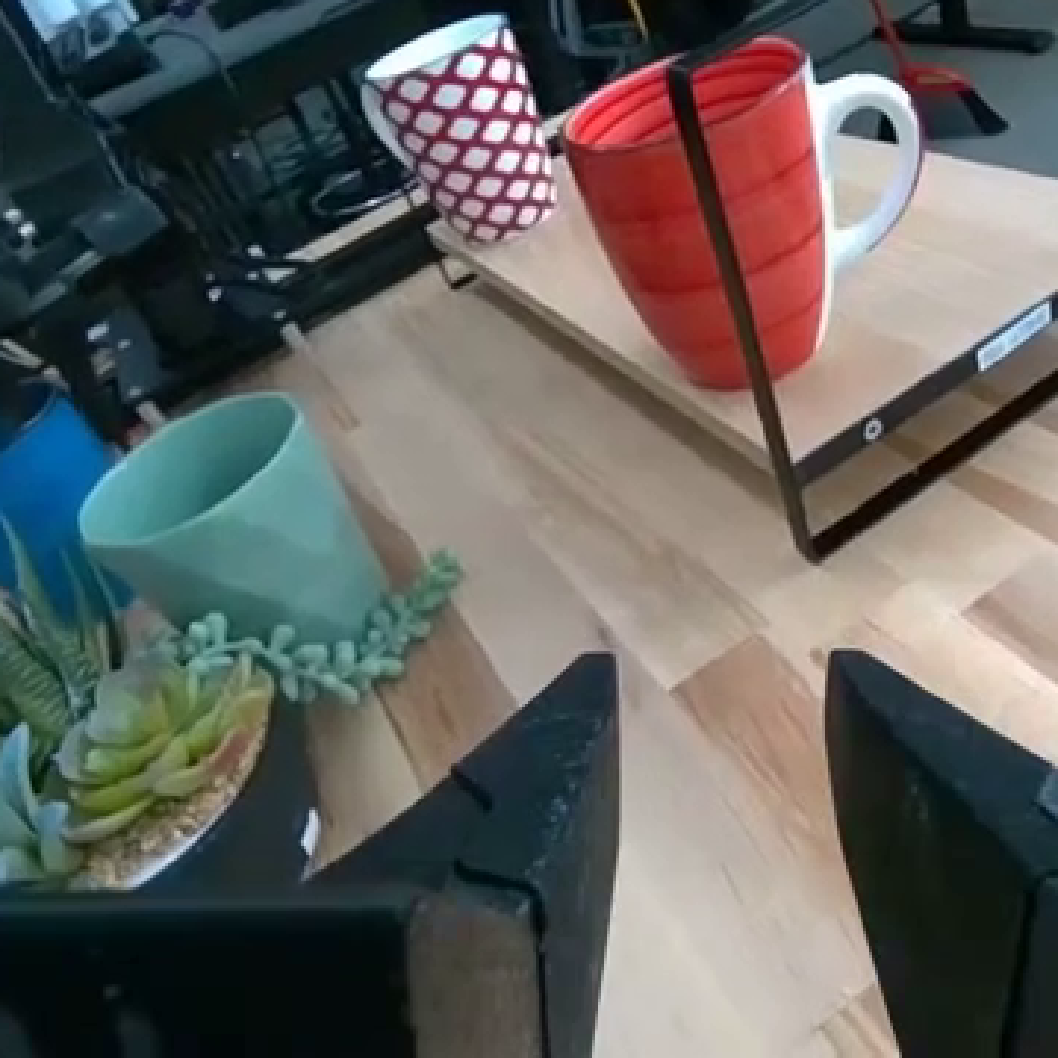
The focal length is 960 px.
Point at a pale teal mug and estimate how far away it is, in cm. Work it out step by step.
Position in the image: (219, 526)
Edge pixels: (138, 591), (341, 489)
Apparent size = √((341 - 138)² + (591 - 489)²) = 227 px
Physical size ≈ 7.8 cm
Distance = focal length · physical size / apparent size = 960 · 7.8 / 227 = 33.0 cm
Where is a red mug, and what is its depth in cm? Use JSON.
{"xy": [776, 113], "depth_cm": 29.6}
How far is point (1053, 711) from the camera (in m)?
0.277
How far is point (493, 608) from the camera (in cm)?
38.9
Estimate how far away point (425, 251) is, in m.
0.709
